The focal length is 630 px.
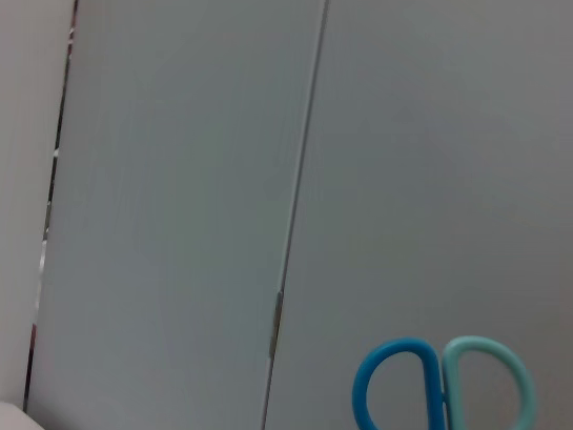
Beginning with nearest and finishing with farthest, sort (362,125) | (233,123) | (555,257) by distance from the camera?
(555,257) → (362,125) → (233,123)

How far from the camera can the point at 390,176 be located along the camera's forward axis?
38.6 centimetres

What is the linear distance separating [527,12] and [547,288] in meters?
0.142

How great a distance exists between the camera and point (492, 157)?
338 millimetres

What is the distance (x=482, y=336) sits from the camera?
0.334 metres

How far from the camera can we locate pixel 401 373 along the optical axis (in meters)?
0.370

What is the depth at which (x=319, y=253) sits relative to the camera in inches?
16.71

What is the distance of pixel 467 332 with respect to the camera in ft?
1.119

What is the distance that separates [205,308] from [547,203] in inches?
11.40

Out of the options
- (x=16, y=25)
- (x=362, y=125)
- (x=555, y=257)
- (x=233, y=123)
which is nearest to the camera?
(x=555, y=257)

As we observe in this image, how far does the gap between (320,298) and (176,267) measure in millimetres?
172

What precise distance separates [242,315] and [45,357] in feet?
1.167

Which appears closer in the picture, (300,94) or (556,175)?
(556,175)

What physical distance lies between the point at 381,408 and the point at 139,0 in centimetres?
44.8

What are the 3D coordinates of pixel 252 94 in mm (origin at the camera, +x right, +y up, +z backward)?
(-26, 92, -486)

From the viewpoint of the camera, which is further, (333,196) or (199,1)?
(199,1)

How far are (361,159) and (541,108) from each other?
0.386ft

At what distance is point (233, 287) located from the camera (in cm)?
48.9

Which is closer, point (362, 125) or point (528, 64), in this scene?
point (528, 64)

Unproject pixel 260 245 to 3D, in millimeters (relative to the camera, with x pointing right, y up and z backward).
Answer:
(-19, -23, -469)

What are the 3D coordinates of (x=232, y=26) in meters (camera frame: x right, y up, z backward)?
(-0.042, 0.150, -0.510)

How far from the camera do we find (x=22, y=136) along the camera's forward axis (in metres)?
0.708

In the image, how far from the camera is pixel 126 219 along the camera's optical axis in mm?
613
